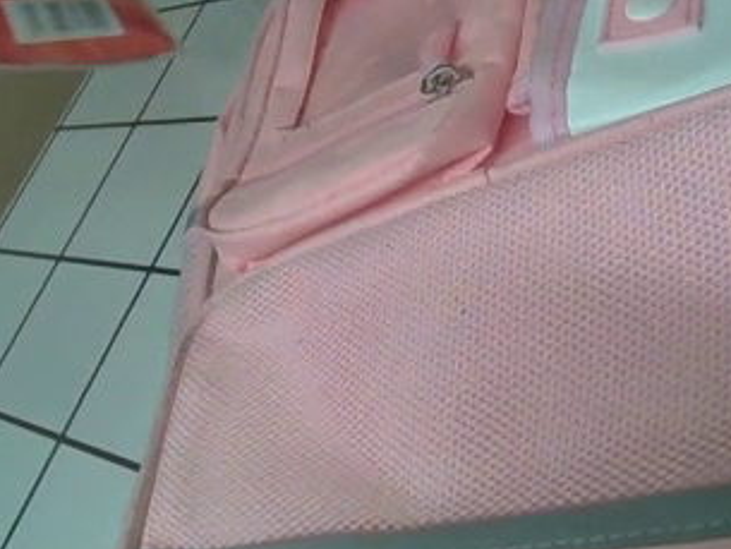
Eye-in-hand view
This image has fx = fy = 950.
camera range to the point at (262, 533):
224 mm
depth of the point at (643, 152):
204 mm
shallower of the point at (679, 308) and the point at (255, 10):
the point at (679, 308)
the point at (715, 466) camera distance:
162 mm
